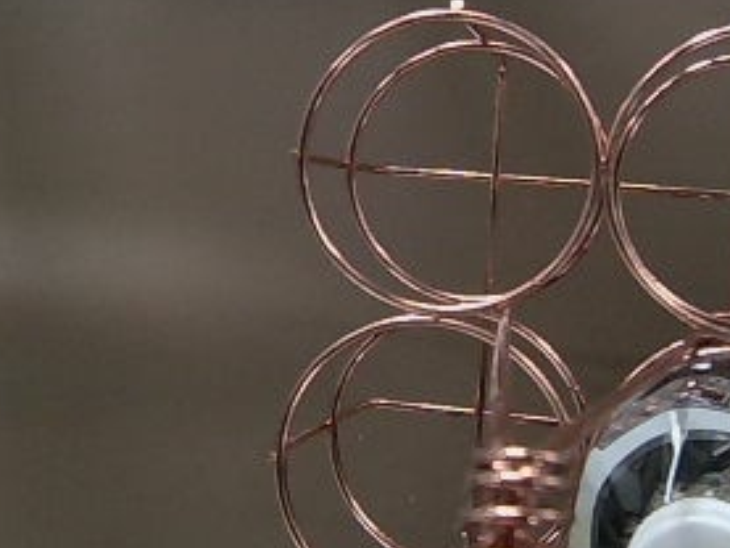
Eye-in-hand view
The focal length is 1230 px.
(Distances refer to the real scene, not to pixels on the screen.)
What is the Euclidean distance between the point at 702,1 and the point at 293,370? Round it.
About 10 inches.
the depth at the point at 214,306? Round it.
About 23 inches.
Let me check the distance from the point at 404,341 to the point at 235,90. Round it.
About 6 inches.
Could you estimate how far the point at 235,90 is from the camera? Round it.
About 23 inches.
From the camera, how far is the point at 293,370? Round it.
About 23 inches.
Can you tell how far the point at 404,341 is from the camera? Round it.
About 23 inches.
